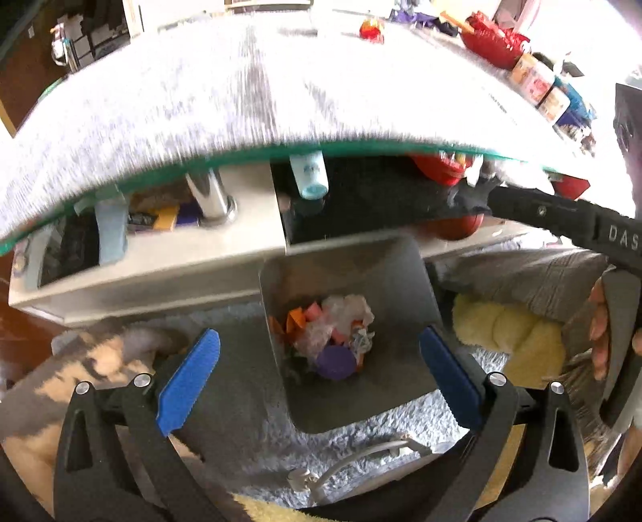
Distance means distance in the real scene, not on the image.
line length the spot at pixel (261, 447) to the spot at pixel (273, 151): 49 centimeters
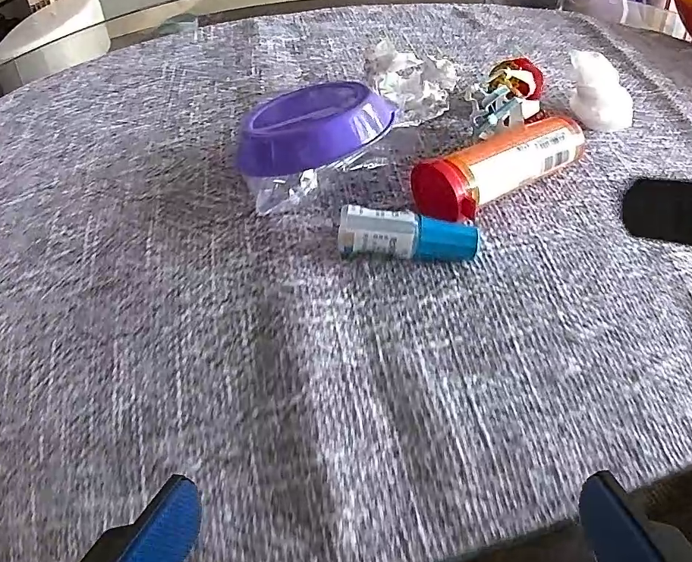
line length the spot at pixel (432, 357) to the spot at pixel (184, 408): 9 centimeters
